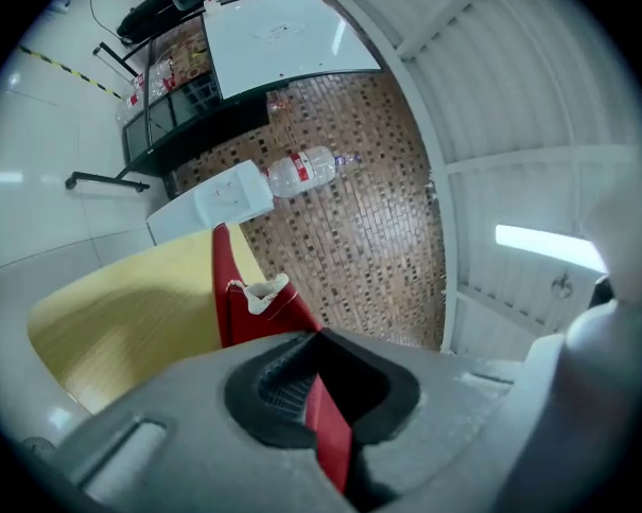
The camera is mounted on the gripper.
* **camera-nearest of the spot at pixel [263, 123] and the spot at pixel [428, 310]:** the spot at pixel [263, 123]
* **distance from camera to the spot at pixel [412, 242]:** 155 centimetres
* **farther from viewpoint the spot at pixel [374, 166] vs the spot at pixel [248, 154]:** the spot at pixel [374, 166]
* **the spot at pixel [379, 335] z-depth:** 180 centimetres
